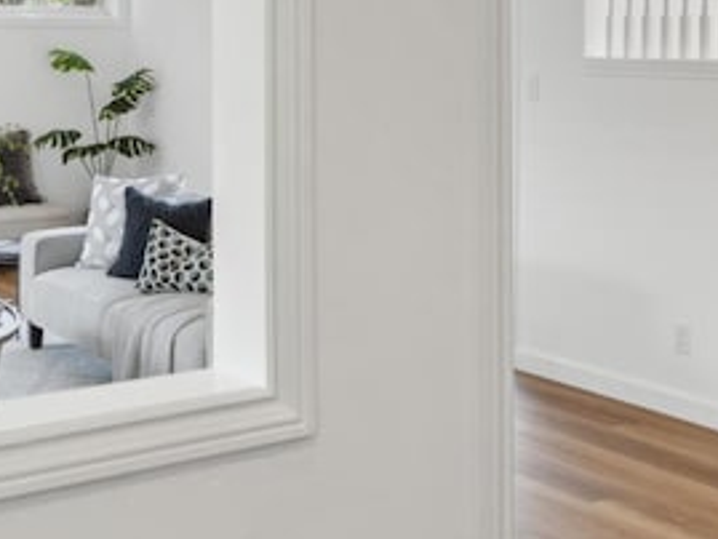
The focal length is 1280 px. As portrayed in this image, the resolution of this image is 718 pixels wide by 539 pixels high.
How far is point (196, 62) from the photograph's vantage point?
342 inches

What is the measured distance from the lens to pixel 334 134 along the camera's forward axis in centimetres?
197

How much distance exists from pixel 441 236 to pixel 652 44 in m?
3.51

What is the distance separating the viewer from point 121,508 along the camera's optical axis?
185 cm

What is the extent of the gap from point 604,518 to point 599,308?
1581 millimetres

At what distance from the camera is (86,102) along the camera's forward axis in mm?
9218

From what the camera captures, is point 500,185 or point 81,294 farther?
point 81,294

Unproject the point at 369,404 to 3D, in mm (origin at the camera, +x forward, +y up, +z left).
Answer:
(2053, -214, -16)

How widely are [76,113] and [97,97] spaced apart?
21 centimetres

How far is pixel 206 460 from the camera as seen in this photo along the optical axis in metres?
1.92

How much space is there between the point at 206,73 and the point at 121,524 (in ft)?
22.9

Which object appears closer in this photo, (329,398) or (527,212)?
(329,398)

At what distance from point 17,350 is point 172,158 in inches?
121

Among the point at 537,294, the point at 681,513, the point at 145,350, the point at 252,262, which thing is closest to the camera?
the point at 252,262

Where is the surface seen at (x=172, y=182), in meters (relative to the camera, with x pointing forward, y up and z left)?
(6.07, 0.42, 0.89)

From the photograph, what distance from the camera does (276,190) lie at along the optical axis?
1924mm

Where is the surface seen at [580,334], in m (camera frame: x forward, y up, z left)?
(5.62, -0.28, -0.96)

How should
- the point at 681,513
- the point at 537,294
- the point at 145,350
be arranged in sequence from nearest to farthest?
1. the point at 681,513
2. the point at 145,350
3. the point at 537,294

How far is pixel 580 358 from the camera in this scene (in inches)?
222

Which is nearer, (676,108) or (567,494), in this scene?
(567,494)

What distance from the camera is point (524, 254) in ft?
19.2

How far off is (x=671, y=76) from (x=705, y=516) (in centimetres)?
184

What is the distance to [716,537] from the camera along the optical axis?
3935mm
